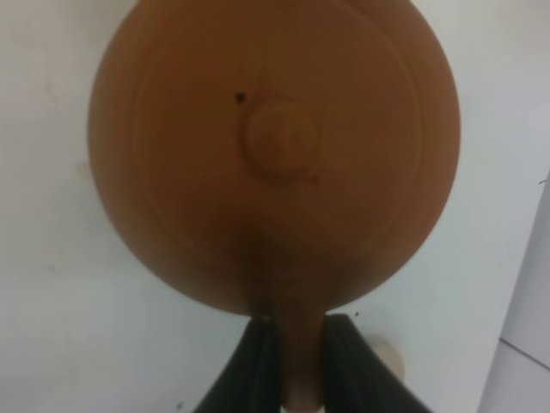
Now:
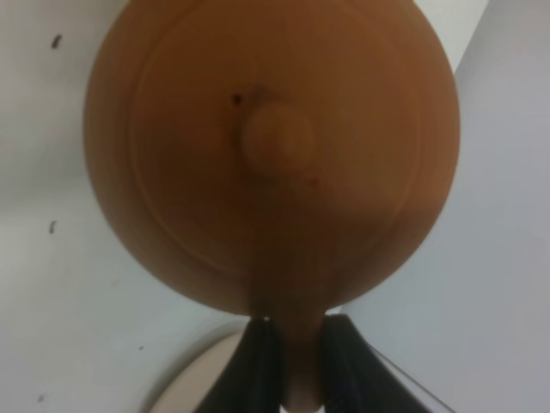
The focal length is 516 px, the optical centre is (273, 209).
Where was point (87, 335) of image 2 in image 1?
[211, 344]
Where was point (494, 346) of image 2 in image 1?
out of view
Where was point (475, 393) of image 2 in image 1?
out of view
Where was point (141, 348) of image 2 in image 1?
hidden
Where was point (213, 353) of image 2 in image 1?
hidden
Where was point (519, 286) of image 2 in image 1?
out of view
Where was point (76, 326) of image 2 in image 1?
[199, 334]
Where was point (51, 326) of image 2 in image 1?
[175, 333]
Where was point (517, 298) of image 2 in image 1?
out of view
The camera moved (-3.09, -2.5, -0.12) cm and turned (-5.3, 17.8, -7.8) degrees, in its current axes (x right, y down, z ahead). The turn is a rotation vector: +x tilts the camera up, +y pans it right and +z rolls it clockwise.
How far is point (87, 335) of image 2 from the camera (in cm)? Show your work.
Match in image 1: (211, 344)
Lens distortion: small
With the camera's turn undone = (211, 344) rotated by (5.3, -17.8, 7.8) degrees = (23, 282)
Shift in x = 23 − 87 = -64 px
Pixels from centre = 23 − 273 = -250 px
Depth = (focal length × move right − pixels from centre × move ahead) ÷ shift = (516 × (-3.09) − (-250) × (-0.12)) ÷ (-64) = (-1594.44 − 30) ÷ (-64) = -1624.44 ÷ (-64) = 25.4 cm
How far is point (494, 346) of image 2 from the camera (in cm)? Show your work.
Match in image 1: out of view, so can't triangulate
Estimated depth ≈ 50.4 cm
